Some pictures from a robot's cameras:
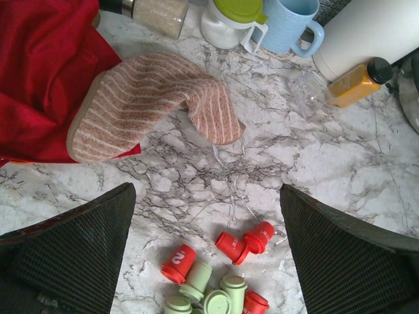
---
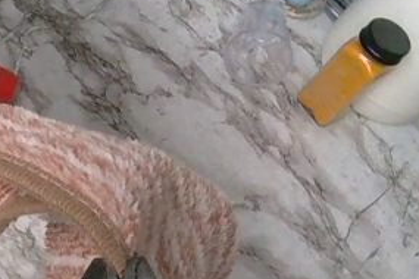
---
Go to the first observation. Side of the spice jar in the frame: right.
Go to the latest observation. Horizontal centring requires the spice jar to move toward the left.
